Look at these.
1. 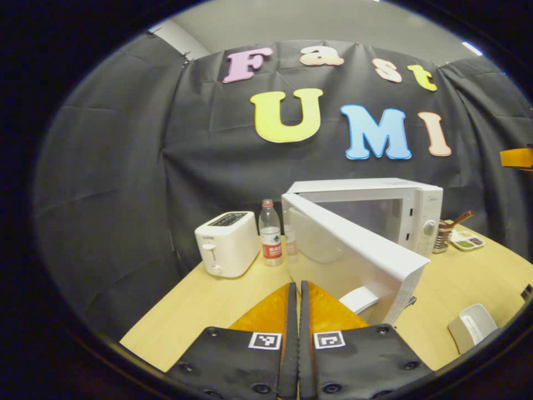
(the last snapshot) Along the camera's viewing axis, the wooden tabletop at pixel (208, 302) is 384 millimeters out.
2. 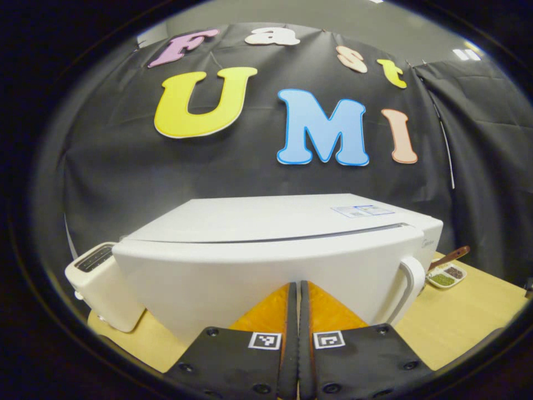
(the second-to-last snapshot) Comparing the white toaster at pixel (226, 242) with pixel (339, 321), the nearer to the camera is pixel (339, 321).
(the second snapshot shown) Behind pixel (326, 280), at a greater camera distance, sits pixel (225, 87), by 344 millimeters.
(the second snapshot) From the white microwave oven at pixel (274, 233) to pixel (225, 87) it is 587 millimeters.
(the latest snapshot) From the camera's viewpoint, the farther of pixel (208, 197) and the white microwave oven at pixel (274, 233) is pixel (208, 197).
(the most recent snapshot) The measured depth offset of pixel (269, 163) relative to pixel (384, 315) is 387 millimeters.
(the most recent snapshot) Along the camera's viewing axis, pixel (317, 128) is 572 millimeters out.
